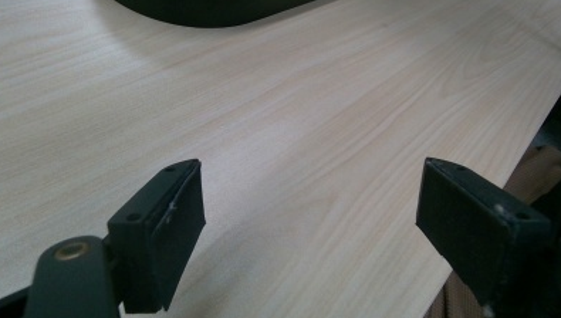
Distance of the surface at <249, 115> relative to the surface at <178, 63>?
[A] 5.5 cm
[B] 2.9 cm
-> A
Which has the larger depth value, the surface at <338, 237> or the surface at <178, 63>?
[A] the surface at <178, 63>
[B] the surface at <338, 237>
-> A
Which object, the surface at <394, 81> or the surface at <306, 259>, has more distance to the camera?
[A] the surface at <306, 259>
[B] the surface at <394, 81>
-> B
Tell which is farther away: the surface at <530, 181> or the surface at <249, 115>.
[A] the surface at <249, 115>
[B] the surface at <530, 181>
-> B
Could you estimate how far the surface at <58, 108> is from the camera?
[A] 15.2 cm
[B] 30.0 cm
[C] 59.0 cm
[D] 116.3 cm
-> A
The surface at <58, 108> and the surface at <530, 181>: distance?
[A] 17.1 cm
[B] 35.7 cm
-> B
